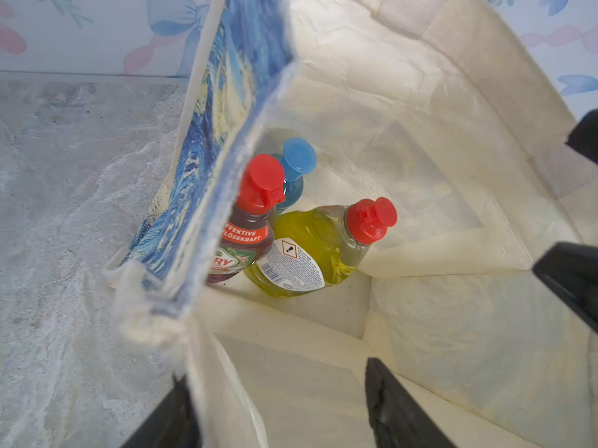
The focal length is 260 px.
**Question:** Teleop check — nudging the hand 17 centimeters forward, would it still be short of the dark red dish soap bottle at (x=244, y=234)? (Y/N)
**Answer:** N.

**Question:** How far left or right of the fingertips is the dark red dish soap bottle at (x=244, y=234)? Measure in centimetres. Tell me briefly.
**Answer:** Close to 2.9 centimeters left.

